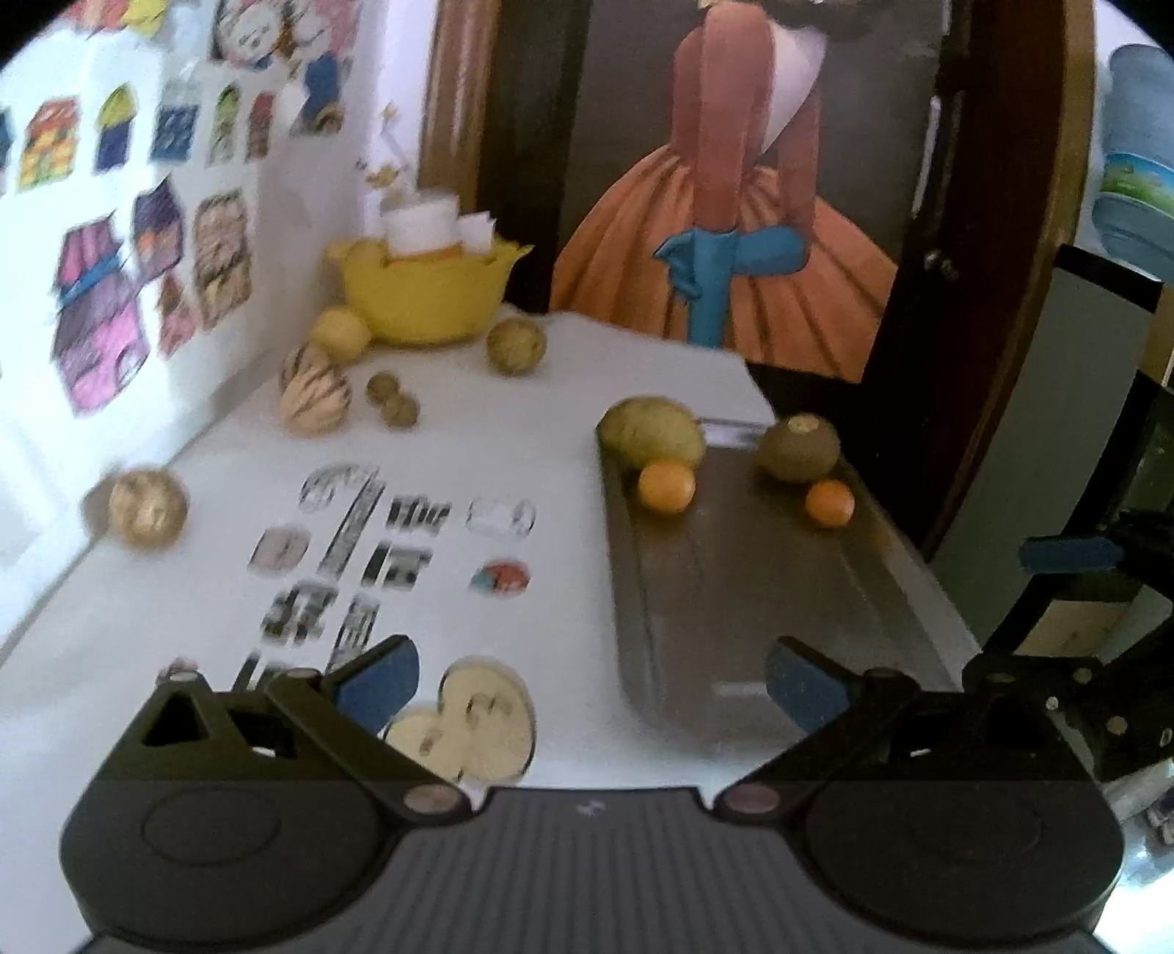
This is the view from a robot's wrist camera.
At a 30mm opening, is the brown round fruit seen at (515,343) narrow enough for the gripper fingers? Yes or no?
=> No.
Say right or left: which way should the yellow bowl seen at (409,299) move to be centred horizontally in this photo?
=> Right.
